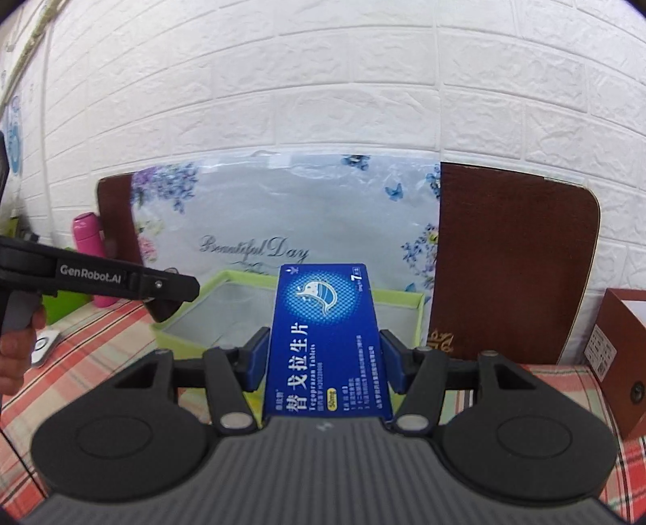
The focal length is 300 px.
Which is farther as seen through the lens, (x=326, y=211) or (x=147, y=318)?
(x=147, y=318)

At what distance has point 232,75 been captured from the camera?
34.5 centimetres

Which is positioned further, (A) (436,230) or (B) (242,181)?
(B) (242,181)

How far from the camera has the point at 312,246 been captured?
14.65 inches

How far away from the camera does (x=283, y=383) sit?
0.11 metres

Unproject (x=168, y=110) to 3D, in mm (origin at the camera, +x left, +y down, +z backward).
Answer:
(252, -243, -395)

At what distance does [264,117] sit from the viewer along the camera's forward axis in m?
0.36

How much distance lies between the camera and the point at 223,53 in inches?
13.20

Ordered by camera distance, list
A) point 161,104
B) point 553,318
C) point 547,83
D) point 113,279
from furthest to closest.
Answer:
1. point 161,104
2. point 553,318
3. point 547,83
4. point 113,279

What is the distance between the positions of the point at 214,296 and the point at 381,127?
1.024 feet

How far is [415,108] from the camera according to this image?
0.30 metres

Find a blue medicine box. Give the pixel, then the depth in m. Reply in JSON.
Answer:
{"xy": [325, 343], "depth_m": 0.128}

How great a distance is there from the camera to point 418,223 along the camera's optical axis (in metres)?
0.32

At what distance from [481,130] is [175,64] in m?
0.46

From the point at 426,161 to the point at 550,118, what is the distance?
0.17 meters

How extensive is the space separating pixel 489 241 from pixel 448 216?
57 millimetres

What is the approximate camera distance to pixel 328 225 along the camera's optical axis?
357mm

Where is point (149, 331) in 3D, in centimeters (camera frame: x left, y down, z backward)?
(29.0, 11.7, -43.1)
